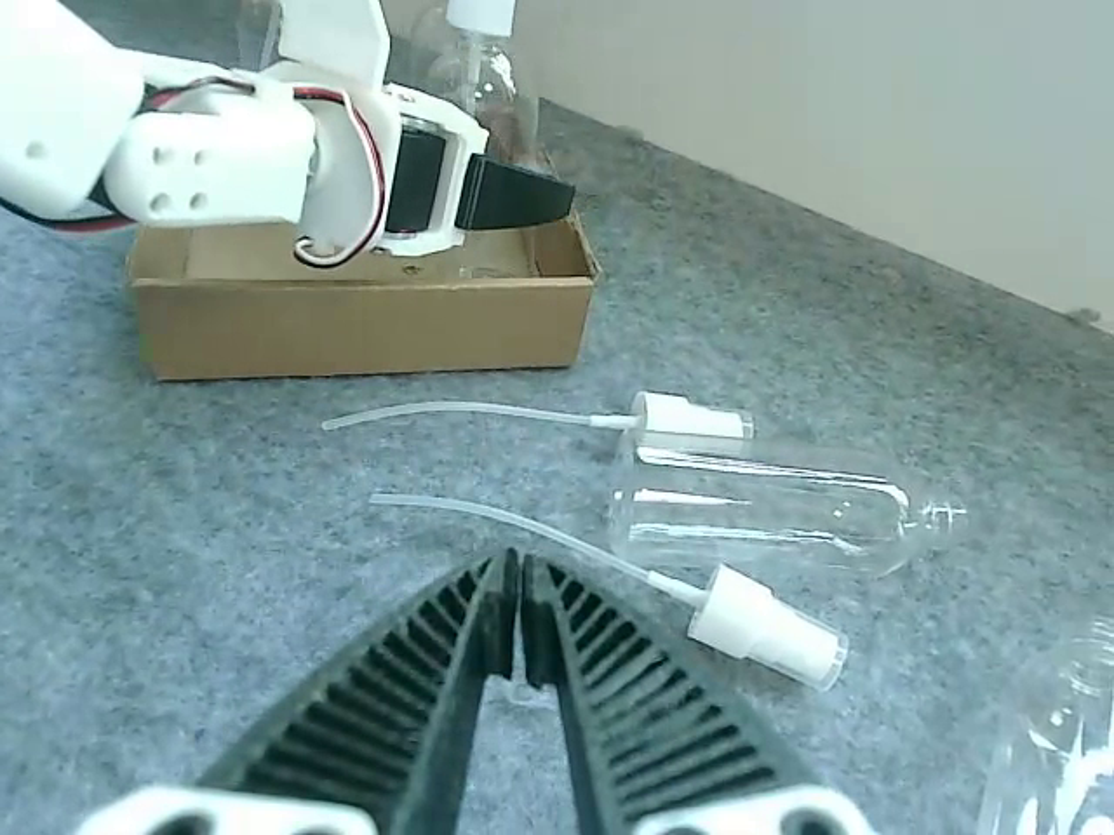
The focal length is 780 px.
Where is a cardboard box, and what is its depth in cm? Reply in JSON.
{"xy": [227, 305], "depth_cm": 25.1}
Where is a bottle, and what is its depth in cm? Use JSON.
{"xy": [705, 503], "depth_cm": 26.9}
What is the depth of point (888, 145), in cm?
40.8
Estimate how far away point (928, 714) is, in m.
0.224
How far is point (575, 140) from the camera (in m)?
0.463
